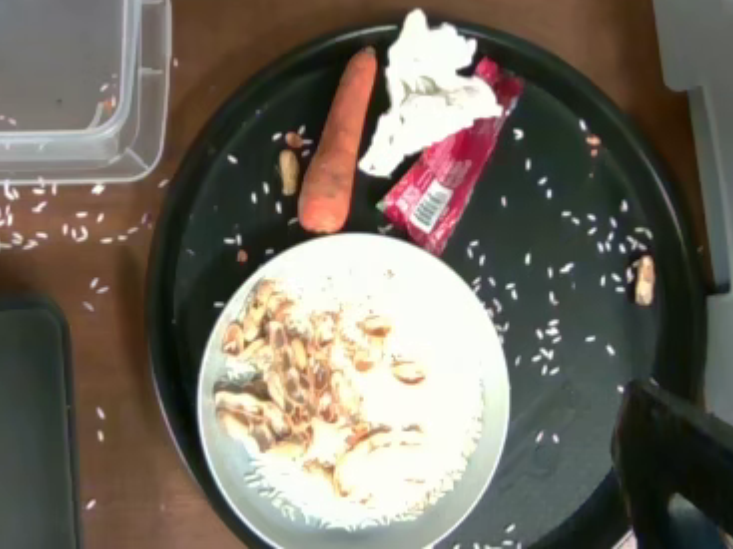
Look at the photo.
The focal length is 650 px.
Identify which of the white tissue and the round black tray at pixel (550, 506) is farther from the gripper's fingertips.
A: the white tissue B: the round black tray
B
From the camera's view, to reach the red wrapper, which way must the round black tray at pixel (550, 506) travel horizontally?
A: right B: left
B
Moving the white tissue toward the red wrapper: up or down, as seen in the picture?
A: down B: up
A
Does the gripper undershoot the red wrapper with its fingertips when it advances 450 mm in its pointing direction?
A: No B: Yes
A
